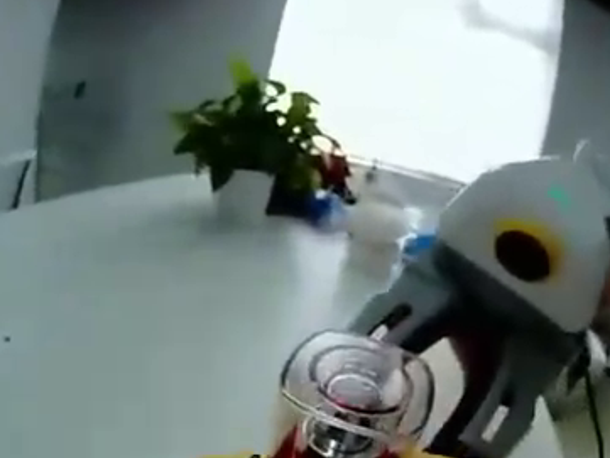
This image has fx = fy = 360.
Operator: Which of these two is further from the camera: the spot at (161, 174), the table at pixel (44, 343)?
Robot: the spot at (161, 174)
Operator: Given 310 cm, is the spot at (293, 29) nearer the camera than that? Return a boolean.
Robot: true
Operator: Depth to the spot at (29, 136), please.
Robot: 199 cm
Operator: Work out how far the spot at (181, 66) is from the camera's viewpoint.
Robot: 223 cm
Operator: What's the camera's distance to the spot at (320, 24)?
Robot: 206 cm
